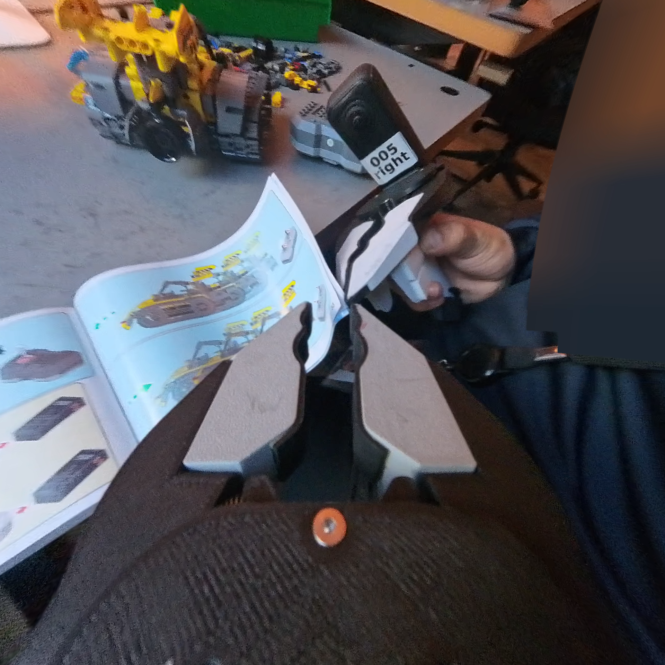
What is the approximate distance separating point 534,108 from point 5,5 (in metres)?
1.590

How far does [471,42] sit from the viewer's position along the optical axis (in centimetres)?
49.8

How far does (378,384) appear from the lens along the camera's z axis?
85 mm

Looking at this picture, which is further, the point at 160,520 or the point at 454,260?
the point at 454,260

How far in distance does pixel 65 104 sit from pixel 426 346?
0.465 metres

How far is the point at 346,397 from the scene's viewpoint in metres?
0.292

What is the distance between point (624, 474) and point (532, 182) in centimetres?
209.9

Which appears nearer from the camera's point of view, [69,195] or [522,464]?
[522,464]

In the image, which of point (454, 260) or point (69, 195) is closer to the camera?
point (454, 260)

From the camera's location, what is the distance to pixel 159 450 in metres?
0.066

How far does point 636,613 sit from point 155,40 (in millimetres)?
407

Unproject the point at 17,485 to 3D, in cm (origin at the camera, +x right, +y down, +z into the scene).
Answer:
(-14.9, 7.2, 13.2)

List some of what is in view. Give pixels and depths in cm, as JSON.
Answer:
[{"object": "open instruction booklet", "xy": [201, 298], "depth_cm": 20.7}, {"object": "white printed label", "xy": [390, 162], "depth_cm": 23.8}, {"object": "yellow brick vehicle", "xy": [162, 90], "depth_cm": 22.8}]

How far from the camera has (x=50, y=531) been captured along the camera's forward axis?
125 mm

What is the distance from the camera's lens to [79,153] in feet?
0.884

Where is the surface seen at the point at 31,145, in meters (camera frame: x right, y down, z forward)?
(-0.286, -0.178, 0.265)

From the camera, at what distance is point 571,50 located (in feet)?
3.671

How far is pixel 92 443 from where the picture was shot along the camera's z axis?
0.147 metres
